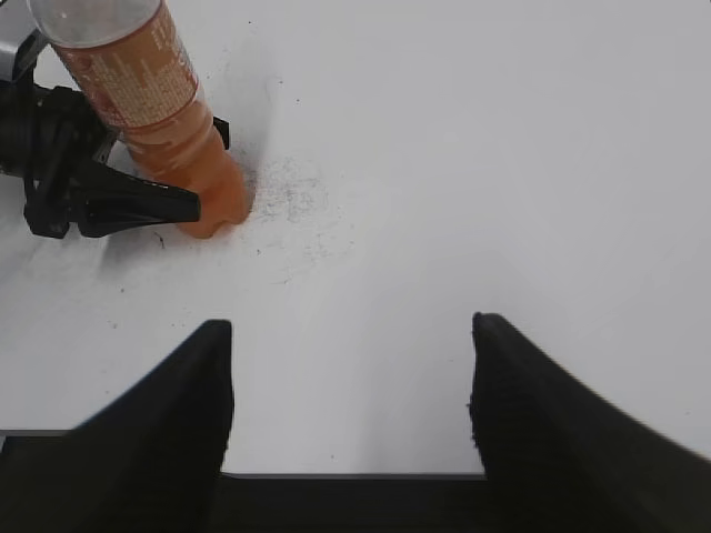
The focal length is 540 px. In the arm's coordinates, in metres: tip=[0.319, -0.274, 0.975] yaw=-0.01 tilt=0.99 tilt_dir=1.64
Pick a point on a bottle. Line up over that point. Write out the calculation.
Bottle: at (157, 111)
Going straight down, the gripper lands at: (394, 493)
Error right in the picture ≈ -0.111 m
Error up in the picture ≈ 0.175 m
Picture right, in the arm's axes = (cos(yaw), sin(yaw)) = (cos(-0.01), sin(-0.01)) = (1.000, -0.010)
Picture up, in the arm's axes = (-sin(yaw), cos(yaw)) = (0.010, 1.000)
Move = error right × picture right + error up × picture up = -0.111 × (1.000, -0.010) + 0.175 × (0.010, 1.000) = (-0.109, 0.176) m
New position = tip + move = (0.319, -0.274) + (-0.109, 0.176) = (0.210, -0.098) m
Distance to move = √((-0.109)² + 0.176²) = 0.207 m
Lined up to begin with (within 0.02 m)? 0.207 ≥ 0.02, so no
